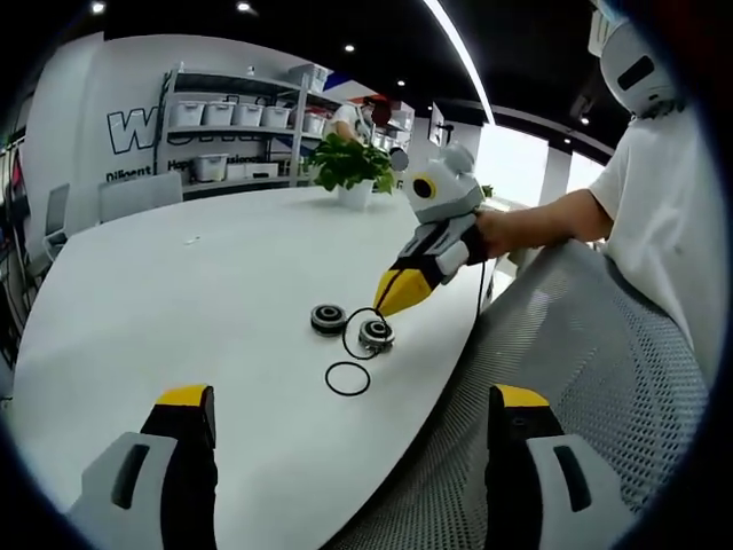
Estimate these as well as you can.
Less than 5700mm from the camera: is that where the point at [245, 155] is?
yep
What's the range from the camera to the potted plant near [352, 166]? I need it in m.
0.866m
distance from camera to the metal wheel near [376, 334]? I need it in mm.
267mm
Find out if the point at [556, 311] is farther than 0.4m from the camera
nope
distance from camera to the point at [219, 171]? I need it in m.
1.902m
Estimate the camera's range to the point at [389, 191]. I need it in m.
0.853m
